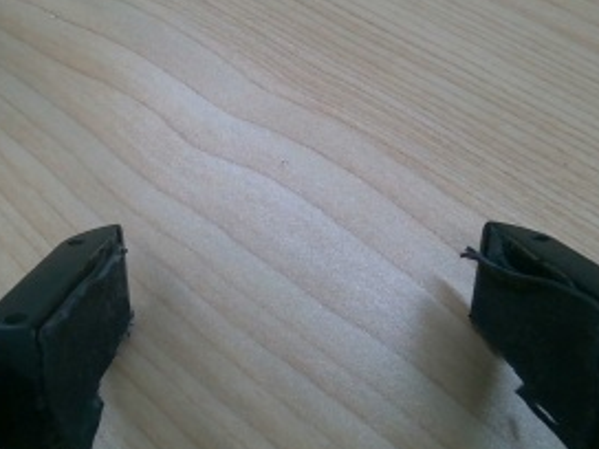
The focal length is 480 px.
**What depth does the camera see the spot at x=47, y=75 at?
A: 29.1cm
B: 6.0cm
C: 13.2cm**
C

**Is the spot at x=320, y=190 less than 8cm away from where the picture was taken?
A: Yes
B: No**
B

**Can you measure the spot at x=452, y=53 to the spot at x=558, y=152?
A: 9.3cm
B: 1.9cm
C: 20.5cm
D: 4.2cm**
D

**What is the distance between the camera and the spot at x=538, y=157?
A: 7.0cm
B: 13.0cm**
B

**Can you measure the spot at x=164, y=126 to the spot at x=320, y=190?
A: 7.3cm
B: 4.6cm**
B

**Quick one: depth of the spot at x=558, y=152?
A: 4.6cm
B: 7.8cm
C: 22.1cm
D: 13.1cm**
D

